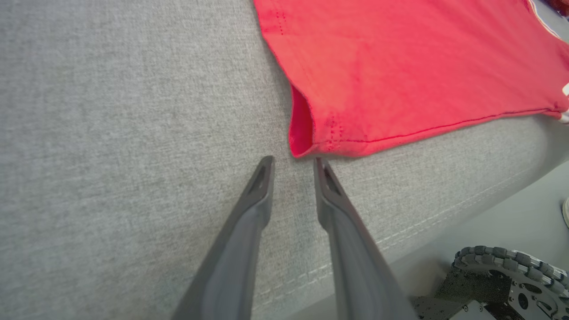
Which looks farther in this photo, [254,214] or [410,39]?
[410,39]

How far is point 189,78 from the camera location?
103 millimetres

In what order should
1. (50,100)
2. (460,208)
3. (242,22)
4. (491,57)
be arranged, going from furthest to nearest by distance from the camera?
(491,57) > (460,208) > (242,22) > (50,100)

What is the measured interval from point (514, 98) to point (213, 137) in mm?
263

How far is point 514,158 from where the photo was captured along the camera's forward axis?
17.9 centimetres

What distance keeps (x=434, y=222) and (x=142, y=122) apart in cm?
17.4

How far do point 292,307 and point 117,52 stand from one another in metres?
0.144

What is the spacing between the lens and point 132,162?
8.7 centimetres

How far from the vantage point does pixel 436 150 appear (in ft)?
0.473

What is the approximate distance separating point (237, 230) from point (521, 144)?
0.261m

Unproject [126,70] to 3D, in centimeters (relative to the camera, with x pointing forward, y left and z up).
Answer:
(9.5, 7.1, 3.7)

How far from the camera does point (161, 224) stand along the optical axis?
8.6 centimetres

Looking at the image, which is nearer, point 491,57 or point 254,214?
point 254,214

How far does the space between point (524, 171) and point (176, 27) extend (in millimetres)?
294

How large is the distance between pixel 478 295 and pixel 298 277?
46.9 centimetres

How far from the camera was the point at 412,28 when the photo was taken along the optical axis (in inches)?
6.51

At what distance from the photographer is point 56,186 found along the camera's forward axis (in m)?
0.077

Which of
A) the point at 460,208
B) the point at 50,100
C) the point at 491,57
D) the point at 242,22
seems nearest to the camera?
the point at 50,100

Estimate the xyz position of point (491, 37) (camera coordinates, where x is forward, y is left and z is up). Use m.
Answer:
(0.204, -0.208, 0.116)

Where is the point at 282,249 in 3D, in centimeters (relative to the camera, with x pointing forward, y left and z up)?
(10.1, 0.0, -4.5)

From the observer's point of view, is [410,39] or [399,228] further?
[410,39]

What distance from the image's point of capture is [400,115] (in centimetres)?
13.6

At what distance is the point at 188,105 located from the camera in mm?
100
